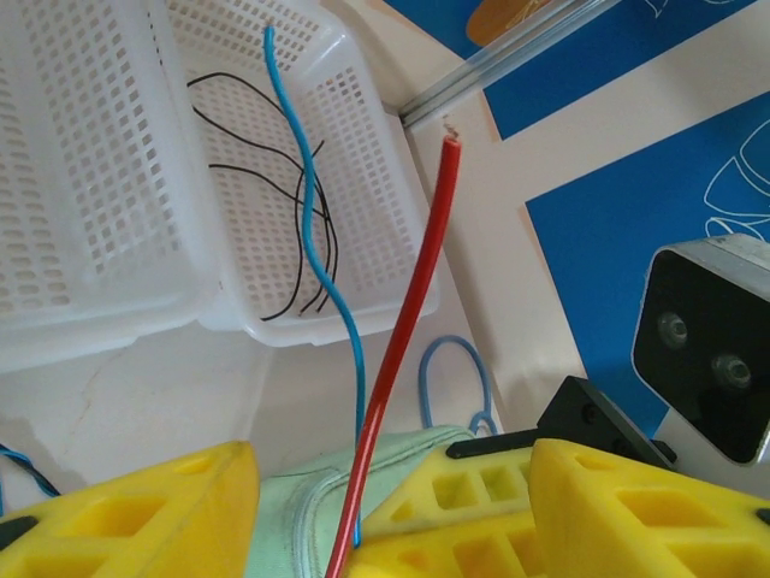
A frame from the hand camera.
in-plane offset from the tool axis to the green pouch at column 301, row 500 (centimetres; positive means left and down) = [+5.9, +19.0]
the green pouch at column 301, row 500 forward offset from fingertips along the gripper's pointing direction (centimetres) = 15.1
